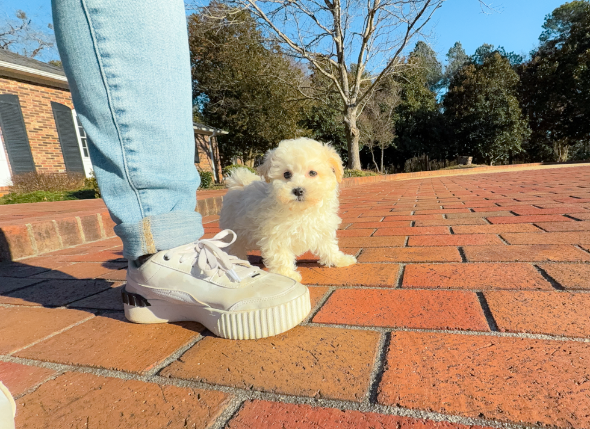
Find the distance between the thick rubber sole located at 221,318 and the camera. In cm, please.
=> roughly 46.4 centimetres
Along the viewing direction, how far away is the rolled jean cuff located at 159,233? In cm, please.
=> roughly 48.7 centimetres
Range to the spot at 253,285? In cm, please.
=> roughly 48.4 centimetres
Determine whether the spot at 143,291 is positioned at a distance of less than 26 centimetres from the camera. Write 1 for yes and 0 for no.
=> 0
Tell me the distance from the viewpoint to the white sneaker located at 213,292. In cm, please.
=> roughly 48.0 centimetres
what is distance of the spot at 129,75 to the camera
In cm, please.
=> roughly 44.4 centimetres
